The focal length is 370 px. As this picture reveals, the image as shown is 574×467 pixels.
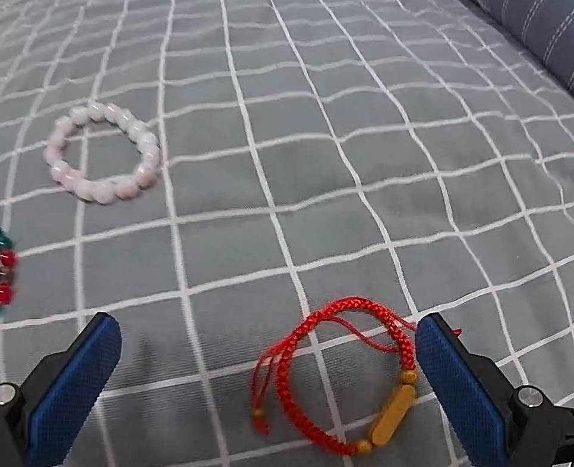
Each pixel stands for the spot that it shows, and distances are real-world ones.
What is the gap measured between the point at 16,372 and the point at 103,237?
8.2cm

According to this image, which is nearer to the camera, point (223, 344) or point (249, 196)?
point (223, 344)

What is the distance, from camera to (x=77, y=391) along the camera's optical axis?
0.250 ft

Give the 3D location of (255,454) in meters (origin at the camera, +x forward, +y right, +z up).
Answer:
(0.128, -0.012, -0.089)

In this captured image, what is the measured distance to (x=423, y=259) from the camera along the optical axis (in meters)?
0.17

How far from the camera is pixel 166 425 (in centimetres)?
13.0

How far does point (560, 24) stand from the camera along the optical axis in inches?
8.82

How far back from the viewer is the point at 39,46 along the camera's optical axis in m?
0.26

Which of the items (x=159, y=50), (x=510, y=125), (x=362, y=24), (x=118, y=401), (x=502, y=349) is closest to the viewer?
(x=118, y=401)

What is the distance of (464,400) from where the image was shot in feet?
0.26

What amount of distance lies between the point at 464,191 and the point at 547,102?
15.3cm

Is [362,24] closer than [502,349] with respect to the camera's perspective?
No

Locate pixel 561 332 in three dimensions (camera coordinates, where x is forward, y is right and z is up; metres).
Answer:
(0.155, 0.152, -0.056)

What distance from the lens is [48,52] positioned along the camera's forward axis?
0.25 metres

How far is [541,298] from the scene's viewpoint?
16.5 cm

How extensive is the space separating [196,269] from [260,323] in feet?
0.12

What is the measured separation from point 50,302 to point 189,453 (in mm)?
93

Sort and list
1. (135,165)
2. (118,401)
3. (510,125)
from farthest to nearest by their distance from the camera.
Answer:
(510,125) > (135,165) > (118,401)

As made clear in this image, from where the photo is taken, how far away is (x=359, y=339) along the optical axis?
6.08 inches

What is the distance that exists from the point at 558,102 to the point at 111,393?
377mm

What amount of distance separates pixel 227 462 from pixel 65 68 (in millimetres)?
294

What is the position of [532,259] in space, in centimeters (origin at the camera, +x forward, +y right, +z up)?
(17.5, 14.0, -1.6)

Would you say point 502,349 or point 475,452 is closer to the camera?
point 475,452
